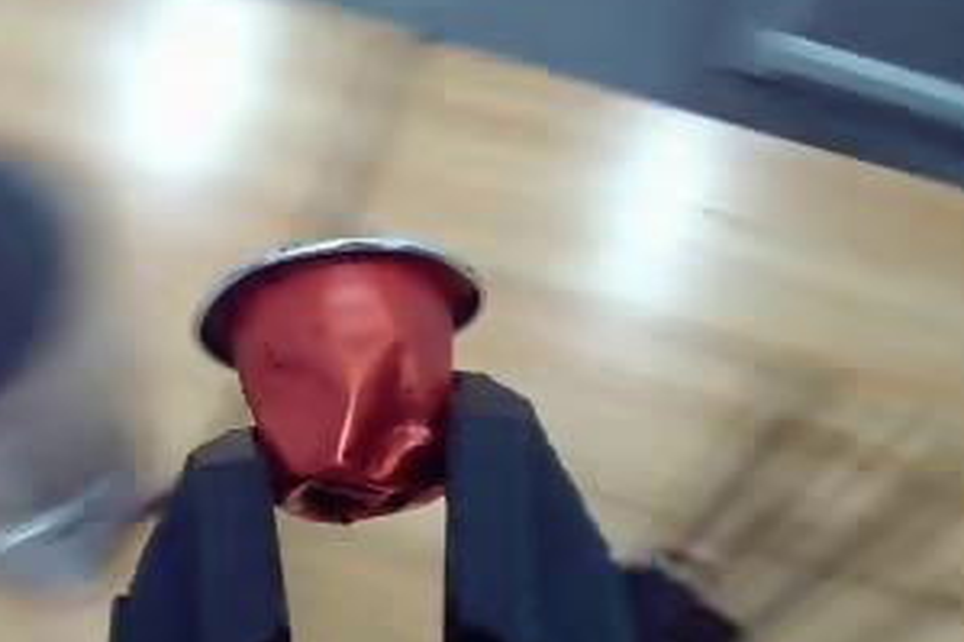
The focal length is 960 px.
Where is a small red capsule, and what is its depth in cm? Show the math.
Location: (343, 372)
Edge pixels: (307, 247), (427, 497)
Span in the image = √((427 − 307)² + (497 − 247)²) = 277 px
True span ≈ 3.3 cm
Depth = focal length × true span ÷ span in the image = 960 × 3.3 ÷ 277 = 11.4 cm
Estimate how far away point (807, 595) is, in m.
0.431
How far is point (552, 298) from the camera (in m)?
0.498
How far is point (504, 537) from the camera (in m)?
0.092
